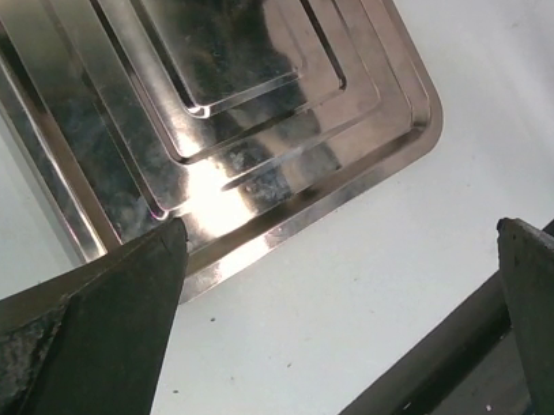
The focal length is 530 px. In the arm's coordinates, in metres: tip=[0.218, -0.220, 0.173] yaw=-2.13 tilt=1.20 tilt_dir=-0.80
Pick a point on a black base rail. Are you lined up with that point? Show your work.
Black base rail: pixel (413, 384)
Spot straight below the gripper: (184, 265)
Error right in the image: about 0.159 m
Error up in the image: about -0.073 m
Image right, in the arm's axes = (cos(yaw), sin(yaw)) = (cos(-2.13), sin(-2.13)) = (-0.531, -0.848)
Image up, in the arm's axes = (-sin(yaw), cos(yaw)) = (0.848, -0.531)
Move = error right * image right + error up * image up = 0.159 * (-0.531, -0.848) + (-0.073) * (0.848, -0.531) = (-0.146, -0.096) m
Target = tip + move = (0.218, -0.220) + (-0.146, -0.096) = (0.072, -0.316) m
Distance to move = sqrt((-0.146)^2 + (-0.096)^2) = 0.175 m
Lined up (within 0.02 m)? 0.175 >= 0.02, so no
